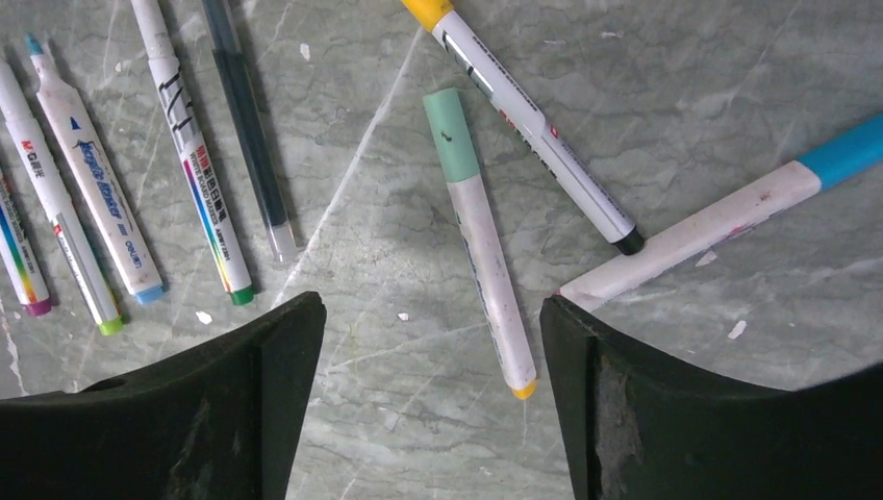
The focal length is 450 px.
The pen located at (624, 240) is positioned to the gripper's right.
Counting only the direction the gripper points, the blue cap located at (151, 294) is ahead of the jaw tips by 3.2 centimetres.
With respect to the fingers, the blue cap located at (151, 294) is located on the left.
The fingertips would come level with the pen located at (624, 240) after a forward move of 2.0 centimetres.
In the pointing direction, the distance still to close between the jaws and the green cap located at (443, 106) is 5.0 centimetres.
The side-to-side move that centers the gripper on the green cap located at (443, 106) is 0.3 centimetres to the right.
